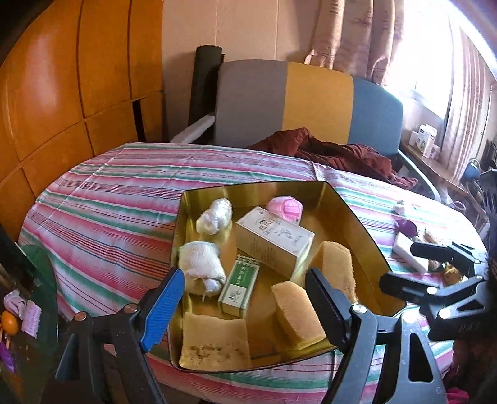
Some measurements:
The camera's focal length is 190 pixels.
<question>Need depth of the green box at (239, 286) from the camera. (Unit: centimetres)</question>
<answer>20.6</answer>
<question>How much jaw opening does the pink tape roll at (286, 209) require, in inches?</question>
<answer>1.4</answer>
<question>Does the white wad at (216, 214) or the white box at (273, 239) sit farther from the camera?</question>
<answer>white wad</answer>
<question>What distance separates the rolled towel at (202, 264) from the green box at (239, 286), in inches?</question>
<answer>2.0</answer>
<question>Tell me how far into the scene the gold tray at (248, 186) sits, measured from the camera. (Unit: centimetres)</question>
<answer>33.8</answer>
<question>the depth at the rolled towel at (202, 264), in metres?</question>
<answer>0.216</answer>
